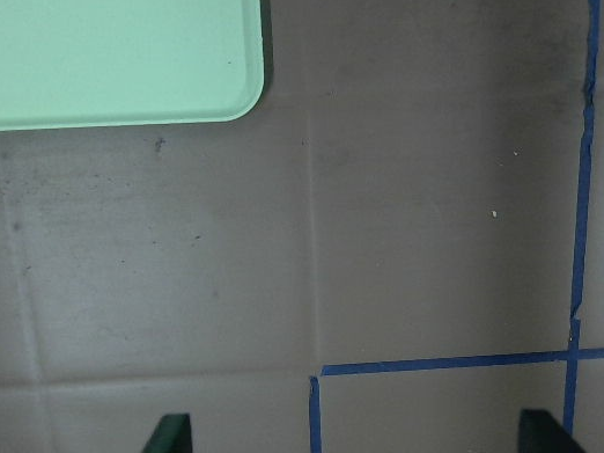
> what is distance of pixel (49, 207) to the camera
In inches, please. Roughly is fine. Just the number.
18
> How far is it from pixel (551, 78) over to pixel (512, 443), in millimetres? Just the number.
335
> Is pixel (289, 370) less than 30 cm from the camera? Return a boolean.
false
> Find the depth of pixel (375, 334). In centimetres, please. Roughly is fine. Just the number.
48
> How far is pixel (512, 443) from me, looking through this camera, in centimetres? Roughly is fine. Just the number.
51
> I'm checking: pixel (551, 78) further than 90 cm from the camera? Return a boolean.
false
